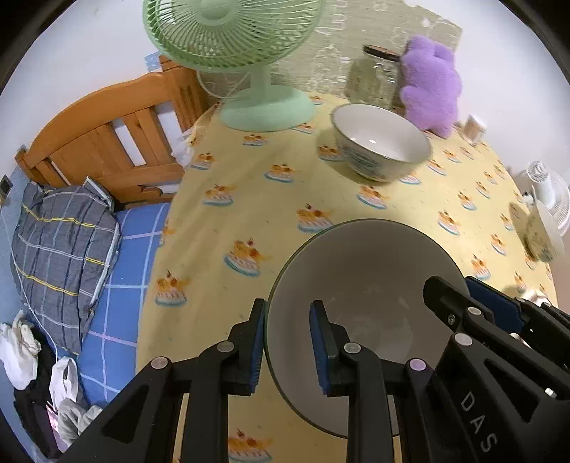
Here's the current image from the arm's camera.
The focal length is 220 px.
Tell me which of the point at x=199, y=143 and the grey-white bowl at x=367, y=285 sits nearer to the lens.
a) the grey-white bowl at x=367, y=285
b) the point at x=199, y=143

a)

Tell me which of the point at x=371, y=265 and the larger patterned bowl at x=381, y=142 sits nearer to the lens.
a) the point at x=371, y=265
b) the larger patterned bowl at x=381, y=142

a)

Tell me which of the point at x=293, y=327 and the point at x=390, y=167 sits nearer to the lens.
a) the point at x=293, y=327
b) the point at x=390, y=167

a)

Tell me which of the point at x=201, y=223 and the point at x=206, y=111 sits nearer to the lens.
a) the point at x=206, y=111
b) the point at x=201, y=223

b)

